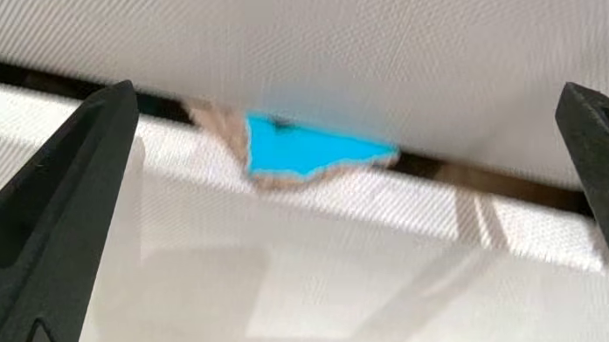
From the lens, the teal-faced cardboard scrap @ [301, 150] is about 15.7 cm away.
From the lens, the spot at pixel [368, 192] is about 16.9 cm away.
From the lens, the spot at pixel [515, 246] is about 17.7 cm away.
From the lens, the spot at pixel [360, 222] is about 17.3 cm away.
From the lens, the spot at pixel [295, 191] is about 16.7 cm away.
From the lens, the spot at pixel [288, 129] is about 15.8 cm away.
